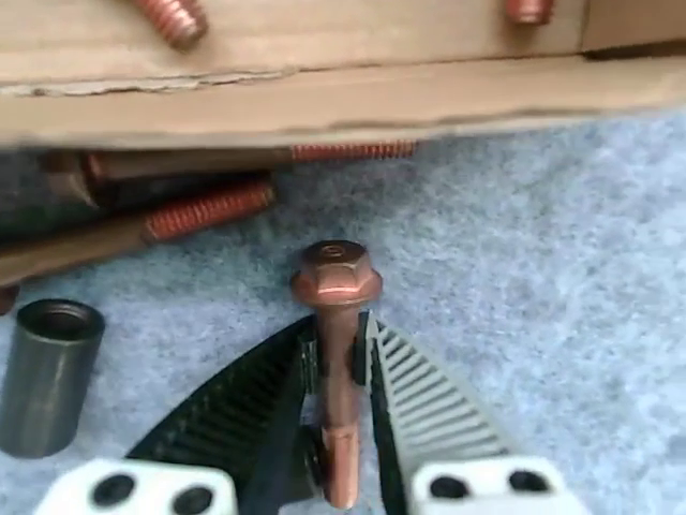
In this image, the depth of the spot at pixel (415, 321) is roughly 14.6 centimetres.
The spot at pixel (200, 294) is at a depth of 13.8 centimetres.
The depth of the spot at pixel (391, 479) is 8.5 centimetres.
From where the picture was taken, the spot at pixel (56, 383) is about 12.4 centimetres away.
The dark sleeve located at (48, 364) has a depth from the camera of 12.1 centimetres.
Of the spot at pixel (267, 266) and the spot at pixel (607, 454), the camera is farther from the spot at pixel (607, 454).
